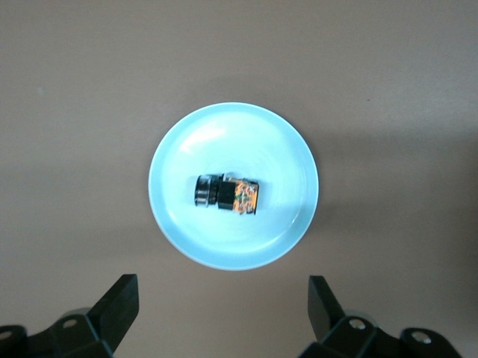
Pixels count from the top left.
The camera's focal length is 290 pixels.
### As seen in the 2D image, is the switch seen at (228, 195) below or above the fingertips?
above

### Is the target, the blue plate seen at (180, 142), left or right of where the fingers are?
left

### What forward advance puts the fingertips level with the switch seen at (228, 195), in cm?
14 cm

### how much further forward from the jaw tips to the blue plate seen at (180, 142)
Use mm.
162 mm

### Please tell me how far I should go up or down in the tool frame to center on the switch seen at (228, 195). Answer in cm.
up: 4 cm

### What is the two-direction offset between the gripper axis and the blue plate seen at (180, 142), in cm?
left: 6 cm and up: 9 cm

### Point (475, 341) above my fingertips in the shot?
no

